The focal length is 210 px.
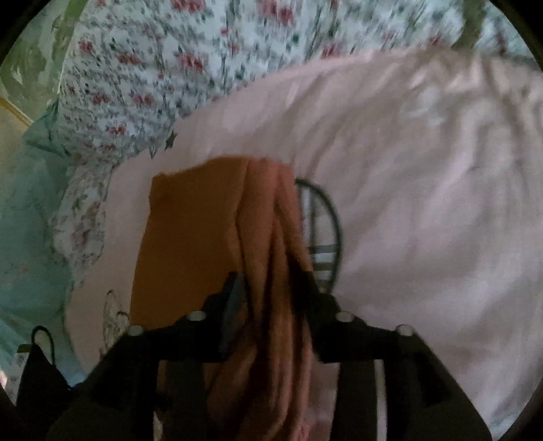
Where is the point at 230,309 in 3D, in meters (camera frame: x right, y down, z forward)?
(-0.017, 0.037, 0.083)

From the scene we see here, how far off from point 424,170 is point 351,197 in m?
0.059

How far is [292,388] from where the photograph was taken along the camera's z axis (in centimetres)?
8.8

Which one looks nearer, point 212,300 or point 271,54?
point 212,300

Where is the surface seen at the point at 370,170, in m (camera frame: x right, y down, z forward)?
(0.073, -0.038, 0.136)

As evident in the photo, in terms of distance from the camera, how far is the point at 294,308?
10.6cm

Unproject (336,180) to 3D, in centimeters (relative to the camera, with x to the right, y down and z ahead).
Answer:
(5.1, -3.2, 15.0)

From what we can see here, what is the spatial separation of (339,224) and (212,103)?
28.5 cm

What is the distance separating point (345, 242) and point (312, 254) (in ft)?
0.087

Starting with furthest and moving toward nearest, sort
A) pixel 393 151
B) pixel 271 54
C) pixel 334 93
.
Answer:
1. pixel 271 54
2. pixel 334 93
3. pixel 393 151

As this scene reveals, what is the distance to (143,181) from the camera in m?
0.360

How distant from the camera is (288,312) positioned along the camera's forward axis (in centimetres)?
10.4

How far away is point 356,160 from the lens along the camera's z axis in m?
0.144

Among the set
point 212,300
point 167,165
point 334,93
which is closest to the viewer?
point 212,300

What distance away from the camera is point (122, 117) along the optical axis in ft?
1.101

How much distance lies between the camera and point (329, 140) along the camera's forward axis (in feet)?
0.542

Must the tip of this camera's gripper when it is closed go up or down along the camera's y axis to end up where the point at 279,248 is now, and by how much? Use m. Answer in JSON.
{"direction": "up", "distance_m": 0.022}

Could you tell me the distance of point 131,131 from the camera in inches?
15.07

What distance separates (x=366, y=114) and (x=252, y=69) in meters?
0.185

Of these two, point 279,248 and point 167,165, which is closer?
point 279,248

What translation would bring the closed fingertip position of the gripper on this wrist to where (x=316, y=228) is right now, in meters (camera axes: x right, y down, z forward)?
(0.033, -0.032, 0.022)

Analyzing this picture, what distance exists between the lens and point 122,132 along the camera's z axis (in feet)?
1.226

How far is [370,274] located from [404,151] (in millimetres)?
91

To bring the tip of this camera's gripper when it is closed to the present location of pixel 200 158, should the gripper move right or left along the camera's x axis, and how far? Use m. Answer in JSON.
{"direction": "left", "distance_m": 0.101}

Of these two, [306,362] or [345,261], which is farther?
[345,261]

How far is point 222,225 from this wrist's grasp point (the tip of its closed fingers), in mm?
47

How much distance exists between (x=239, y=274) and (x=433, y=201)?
12.8 centimetres
